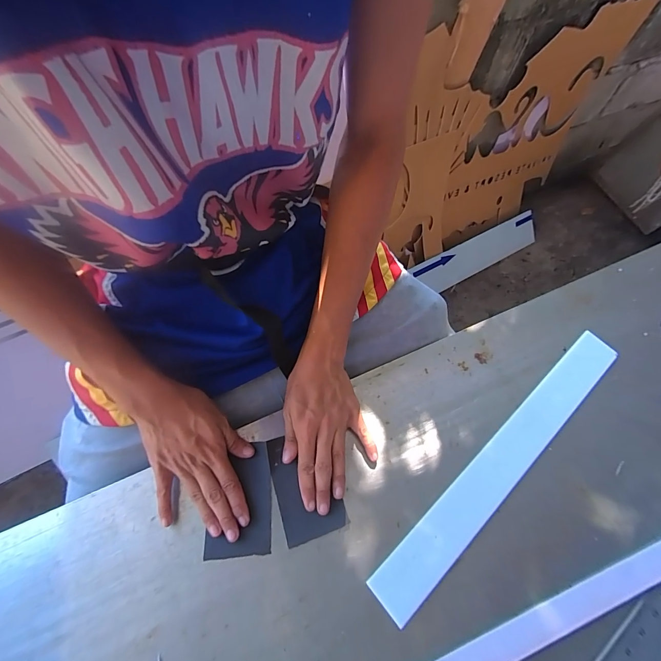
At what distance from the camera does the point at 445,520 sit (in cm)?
37.5

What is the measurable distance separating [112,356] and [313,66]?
0.292m

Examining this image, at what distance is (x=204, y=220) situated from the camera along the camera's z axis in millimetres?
241

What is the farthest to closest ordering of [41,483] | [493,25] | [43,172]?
1. [41,483]
2. [493,25]
3. [43,172]

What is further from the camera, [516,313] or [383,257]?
[516,313]

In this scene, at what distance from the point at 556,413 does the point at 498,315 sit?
15.2 cm

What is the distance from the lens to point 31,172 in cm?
20.1

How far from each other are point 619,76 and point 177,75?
1.984m

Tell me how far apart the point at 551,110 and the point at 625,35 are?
287 mm

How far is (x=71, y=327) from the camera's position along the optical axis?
29.7 centimetres

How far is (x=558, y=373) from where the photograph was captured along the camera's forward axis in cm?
47.3

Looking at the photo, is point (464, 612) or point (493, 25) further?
point (493, 25)

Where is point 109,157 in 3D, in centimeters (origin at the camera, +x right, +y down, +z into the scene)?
(-11.7, -9.1, 17.7)

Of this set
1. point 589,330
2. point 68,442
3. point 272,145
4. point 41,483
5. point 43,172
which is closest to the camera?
point 43,172

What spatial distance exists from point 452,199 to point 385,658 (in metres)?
1.376

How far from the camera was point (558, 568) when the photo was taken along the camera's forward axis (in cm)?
36.2

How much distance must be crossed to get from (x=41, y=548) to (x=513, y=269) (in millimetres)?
1808

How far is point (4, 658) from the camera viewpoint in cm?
31.0

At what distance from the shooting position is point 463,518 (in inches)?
14.88

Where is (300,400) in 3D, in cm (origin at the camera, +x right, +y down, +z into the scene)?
(-3.5, 8.1, 38.7)

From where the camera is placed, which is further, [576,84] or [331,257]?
[576,84]

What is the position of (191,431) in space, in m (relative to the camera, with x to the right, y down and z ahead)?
(-0.148, 0.108, 0.356)

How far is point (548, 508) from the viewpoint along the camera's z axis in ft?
1.308
